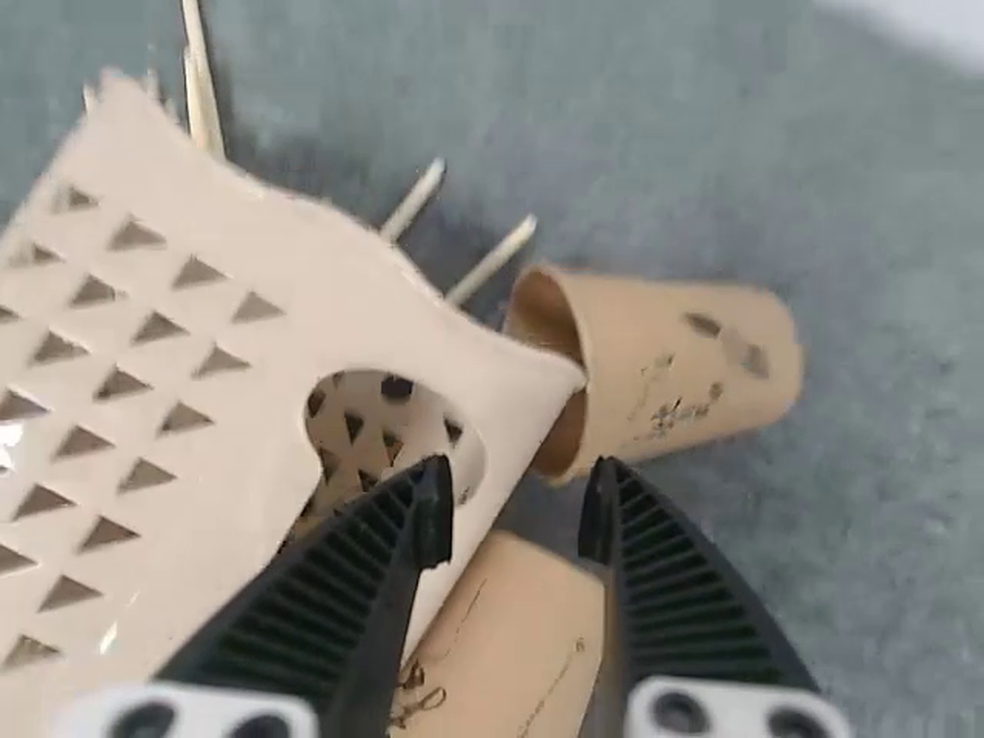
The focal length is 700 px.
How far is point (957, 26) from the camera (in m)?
0.315
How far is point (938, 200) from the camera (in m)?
0.306
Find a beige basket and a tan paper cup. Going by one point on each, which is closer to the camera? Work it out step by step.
Beige basket: at (203, 319), depth ≈ 17.8 cm
Tan paper cup: at (692, 362), depth ≈ 21.7 cm
Depths: 17.8 < 21.7
Closer: beige basket
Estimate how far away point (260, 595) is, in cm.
9.2
